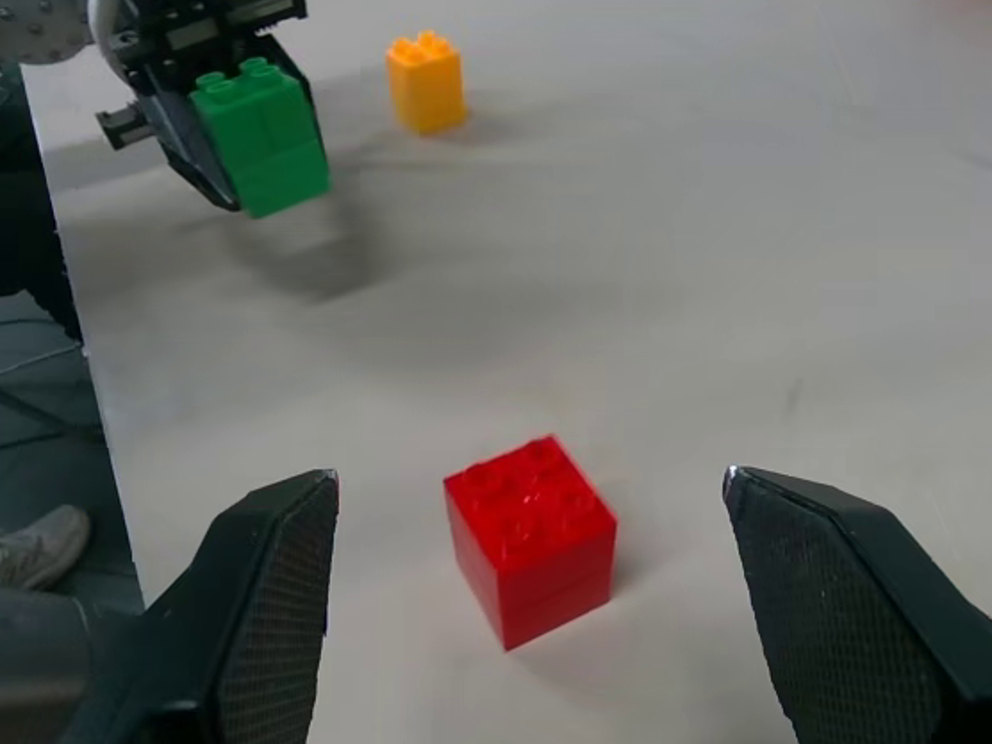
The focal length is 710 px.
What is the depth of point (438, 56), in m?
0.360
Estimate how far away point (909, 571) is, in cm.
6.8
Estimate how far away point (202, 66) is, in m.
0.272
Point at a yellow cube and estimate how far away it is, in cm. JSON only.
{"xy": [425, 79], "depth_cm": 36.3}
